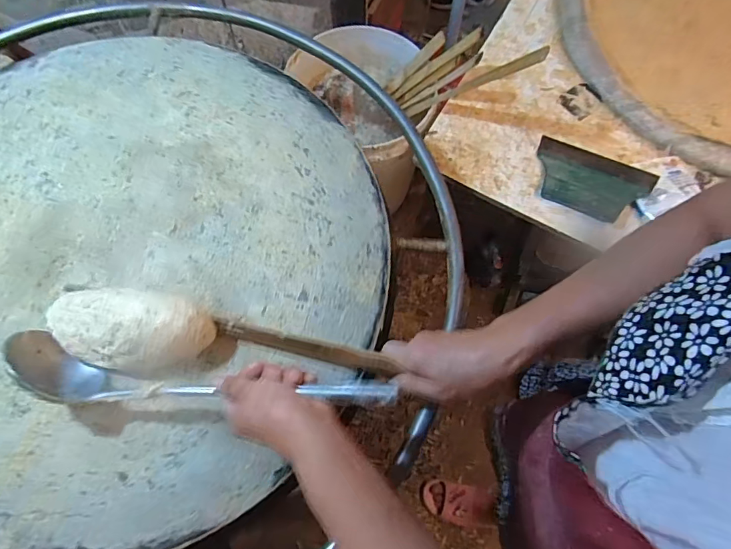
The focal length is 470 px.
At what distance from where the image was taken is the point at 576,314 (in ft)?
1.36

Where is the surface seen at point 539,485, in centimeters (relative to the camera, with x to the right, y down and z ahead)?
(17.4, 21.1, 46.8)

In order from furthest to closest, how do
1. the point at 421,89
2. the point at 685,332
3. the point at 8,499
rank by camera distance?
the point at 421,89 → the point at 8,499 → the point at 685,332

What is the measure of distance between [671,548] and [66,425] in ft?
1.68

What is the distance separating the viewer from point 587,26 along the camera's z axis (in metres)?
0.89

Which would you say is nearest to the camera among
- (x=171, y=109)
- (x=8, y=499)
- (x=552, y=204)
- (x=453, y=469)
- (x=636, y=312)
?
(x=636, y=312)

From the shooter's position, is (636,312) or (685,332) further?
(636,312)

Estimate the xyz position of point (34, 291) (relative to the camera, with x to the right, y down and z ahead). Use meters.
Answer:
(-0.369, 0.019, 0.522)

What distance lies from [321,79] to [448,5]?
1169 millimetres

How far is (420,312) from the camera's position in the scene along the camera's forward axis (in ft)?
3.82

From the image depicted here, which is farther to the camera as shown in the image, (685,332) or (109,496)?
(109,496)

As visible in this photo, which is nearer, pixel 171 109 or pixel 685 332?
pixel 685 332

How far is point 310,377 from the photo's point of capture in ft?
1.41

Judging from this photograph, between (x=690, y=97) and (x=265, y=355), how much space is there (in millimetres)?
852

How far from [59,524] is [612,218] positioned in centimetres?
81.8

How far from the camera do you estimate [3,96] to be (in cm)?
61.8

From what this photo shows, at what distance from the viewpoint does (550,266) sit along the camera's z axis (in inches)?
53.40

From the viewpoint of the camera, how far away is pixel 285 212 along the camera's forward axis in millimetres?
564

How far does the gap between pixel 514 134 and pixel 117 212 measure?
0.64 m

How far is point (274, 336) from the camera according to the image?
48.1 cm

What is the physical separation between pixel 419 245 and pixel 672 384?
1.125ft

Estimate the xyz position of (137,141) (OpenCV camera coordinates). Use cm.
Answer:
(-28.7, -16.8, 59.2)

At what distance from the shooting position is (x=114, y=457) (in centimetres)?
46.5
